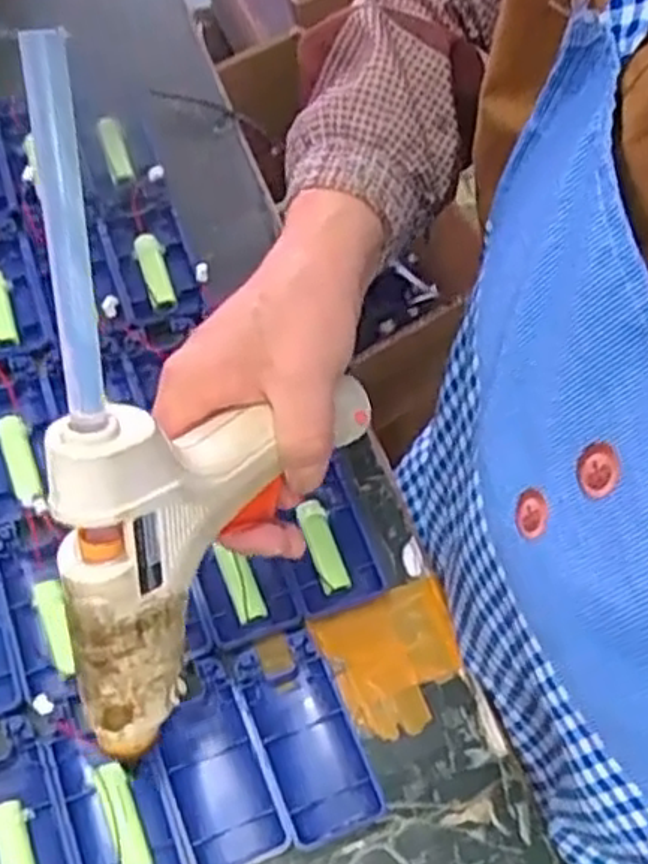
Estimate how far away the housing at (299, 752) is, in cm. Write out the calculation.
Endpoints: (276, 639), (351, 832)
Real size: about 9.9 cm
Size in pixels = sqrt((351 - 276)^2 + (832 - 639)^2) = 207 px
Focal length: about 890 px
Distance from the camera = focal length * real size / size in pixels = 890 * 9.9 / 207 = 42.6 cm
